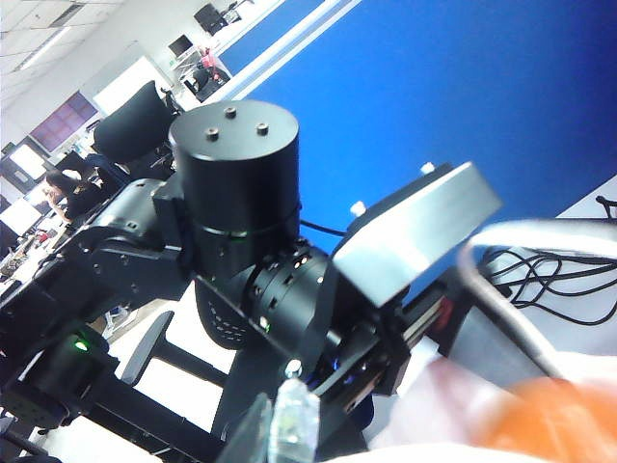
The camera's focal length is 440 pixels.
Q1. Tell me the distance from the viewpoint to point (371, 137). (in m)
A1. approx. 0.587 m

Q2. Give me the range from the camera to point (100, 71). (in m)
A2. approx. 5.499 m

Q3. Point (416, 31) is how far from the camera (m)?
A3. approx. 0.540 m

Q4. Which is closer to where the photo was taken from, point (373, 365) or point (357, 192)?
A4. point (373, 365)

